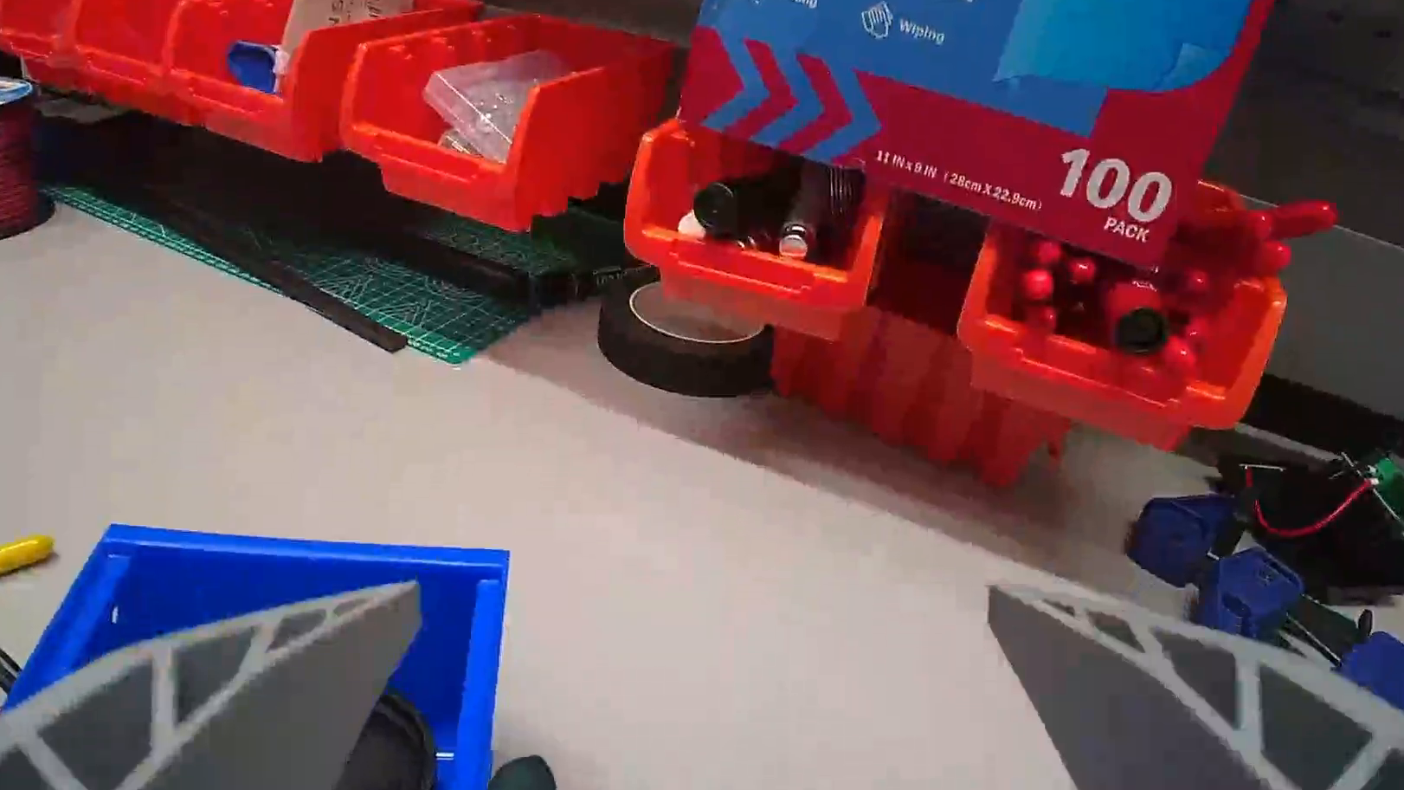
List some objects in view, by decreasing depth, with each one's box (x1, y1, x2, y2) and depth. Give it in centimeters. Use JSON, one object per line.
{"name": "red plastic bin", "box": [342, 16, 674, 230], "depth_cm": 40.3}
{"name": "red plastic bin", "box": [624, 120, 893, 340], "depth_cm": 35.1}

